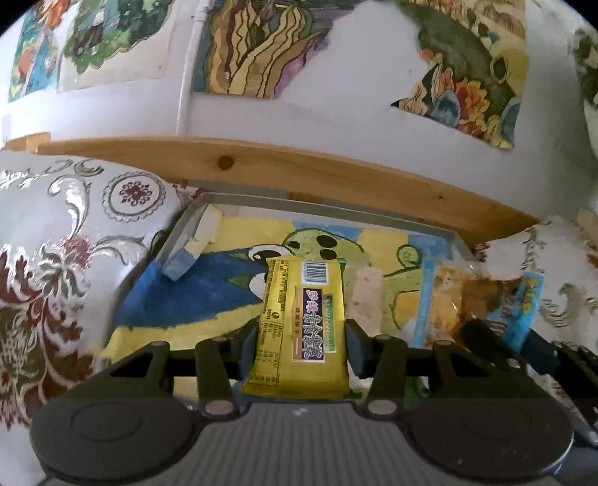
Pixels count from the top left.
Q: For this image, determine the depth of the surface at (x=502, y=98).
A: Around 307 mm.
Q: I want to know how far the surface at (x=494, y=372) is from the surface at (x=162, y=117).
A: Best guess: 456 mm.
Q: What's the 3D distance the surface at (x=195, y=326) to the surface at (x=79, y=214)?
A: They're about 158 mm apart.
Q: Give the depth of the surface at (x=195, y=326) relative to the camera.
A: Somewhere near 217 mm.
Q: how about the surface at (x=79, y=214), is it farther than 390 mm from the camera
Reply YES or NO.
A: NO
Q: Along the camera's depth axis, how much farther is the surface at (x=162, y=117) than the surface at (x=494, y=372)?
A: 275 mm behind.
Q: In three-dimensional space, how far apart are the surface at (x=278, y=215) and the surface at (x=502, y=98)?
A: The distance is about 419 mm.
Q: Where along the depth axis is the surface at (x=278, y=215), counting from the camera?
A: I'd estimate 340 mm.
